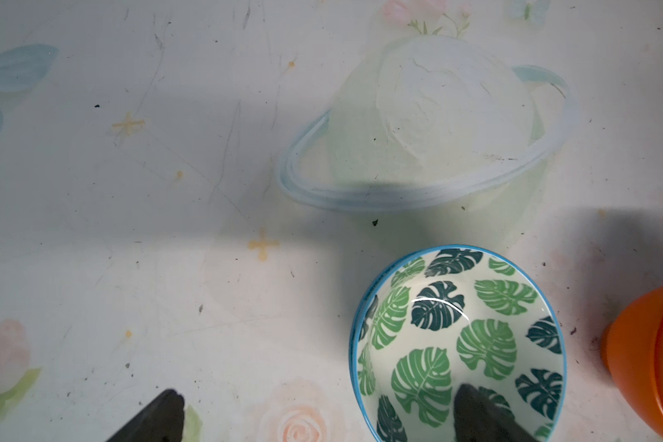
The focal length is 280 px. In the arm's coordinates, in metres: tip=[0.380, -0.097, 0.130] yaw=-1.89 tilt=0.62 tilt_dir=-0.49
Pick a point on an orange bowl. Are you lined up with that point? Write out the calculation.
Orange bowl: pixel (630, 335)
Where the gripper would land if lowered straight down: (299, 321)
Gap right in the picture ≈ 0.235 m
Gap up in the picture ≈ -0.008 m
Picture right, in the arm's axes = (cos(yaw), sin(yaw)) = (cos(-1.89), sin(-1.89)) = (-0.314, -0.949)
Picture up, in the arm's axes = (-sin(yaw), cos(yaw)) = (0.949, -0.314)
Move = gap right × picture right + gap up × picture up = 0.235 × (-0.314, -0.949) + (-0.008) × (0.949, -0.314) = (-0.081, -0.221) m
Goal = tip + move = (0.380, -0.097) + (-0.081, -0.221) = (0.299, -0.318) m
Length of the move = √((-0.081)² + (-0.221)²) = 0.235 m
Lined up (within 0.02 m)? 0.235 ≥ 0.02, so no
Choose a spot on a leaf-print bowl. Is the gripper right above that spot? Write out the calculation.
Leaf-print bowl: pixel (455, 321)
Where the gripper would land if lowered straight down: (299, 321)
Gap right in the picture ≈ 0.112 m
Gap up in the picture ≈ 0.001 m
Picture right, in the arm's axes = (cos(yaw), sin(yaw)) = (cos(-1.89), sin(-1.89)) = (-0.314, -0.949)
Picture up, in the arm's axes = (-sin(yaw), cos(yaw)) = (0.949, -0.314)
Move = gap right × picture right + gap up × picture up = 0.112 × (-0.314, -0.949) + 0.001 × (0.949, -0.314) = (-0.034, -0.107) m
Goal = tip + move = (0.380, -0.097) + (-0.034, -0.107) = (0.346, -0.204) m
Length of the move = √((-0.034)² + (-0.107)²) = 0.112 m
Lined up (within 0.02 m)? 0.112 ≥ 0.02, so no
